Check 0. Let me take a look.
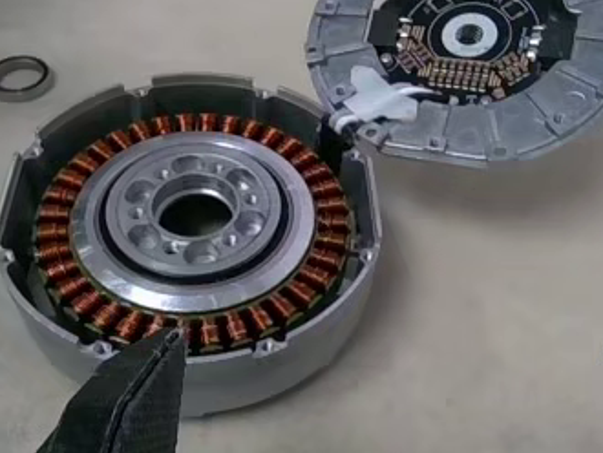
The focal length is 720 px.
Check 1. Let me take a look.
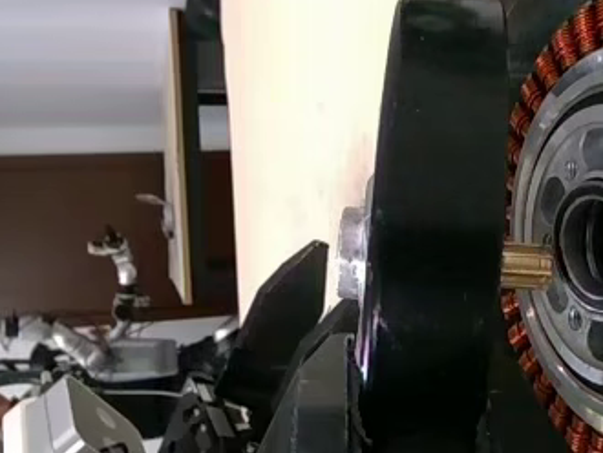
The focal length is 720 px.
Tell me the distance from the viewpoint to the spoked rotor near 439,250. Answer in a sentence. In this image, the depth of the spoked rotor near 439,250 is roughly 74 mm.
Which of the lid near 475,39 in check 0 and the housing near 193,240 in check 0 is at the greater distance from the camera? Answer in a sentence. In terms of distance to the camera, between the lid near 475,39 in check 0 and the housing near 193,240 in check 0 the larger belongs to the lid.
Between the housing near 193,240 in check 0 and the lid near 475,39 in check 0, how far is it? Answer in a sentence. Measured point to point, the lid near 475,39 in check 0 and the housing near 193,240 in check 0 are 95 mm apart.
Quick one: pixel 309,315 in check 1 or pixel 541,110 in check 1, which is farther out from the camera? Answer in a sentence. Measured from the camera, the farther of pixel 541,110 in check 1 and pixel 309,315 in check 1 is pixel 309,315 in check 1.
